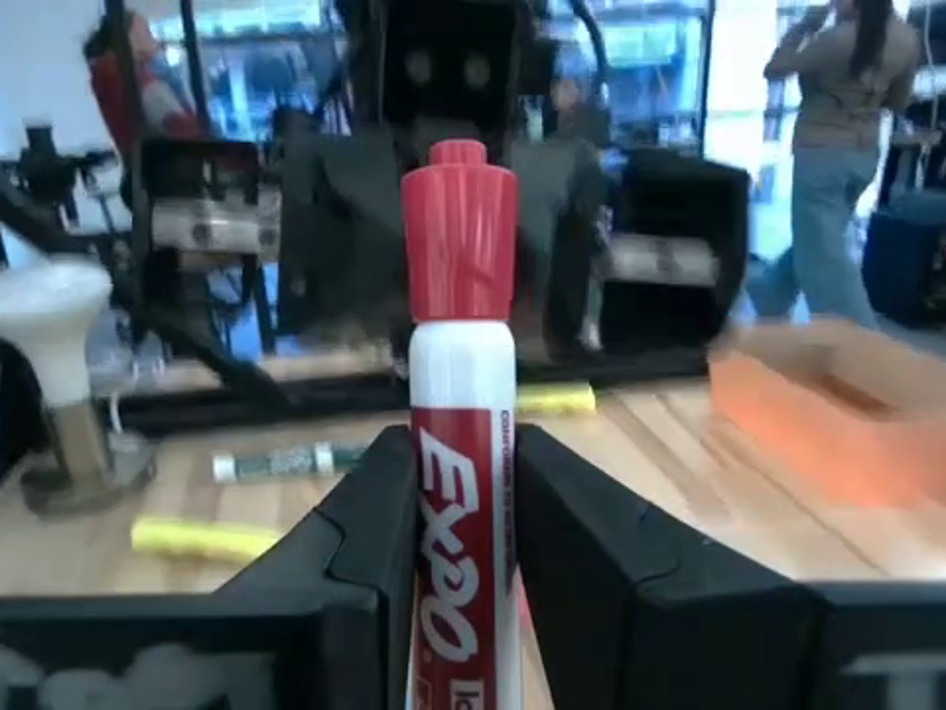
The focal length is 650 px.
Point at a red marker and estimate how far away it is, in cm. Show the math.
Location: (462, 190)
Endpoints: (412, 425), (513, 424)
Size in the image = √((513 − 412)² + (425 − 424)²) = 101 px
Actual size ≈ 1.5 cm
Distance from the camera = focal length × actual size ÷ size in the image = 650 × 1.5 ÷ 101 = 9.7 cm
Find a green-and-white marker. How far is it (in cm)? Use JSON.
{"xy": [318, 460], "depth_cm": 50.3}
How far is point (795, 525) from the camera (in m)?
0.41
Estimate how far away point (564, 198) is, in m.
0.17
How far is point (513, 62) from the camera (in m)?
0.20
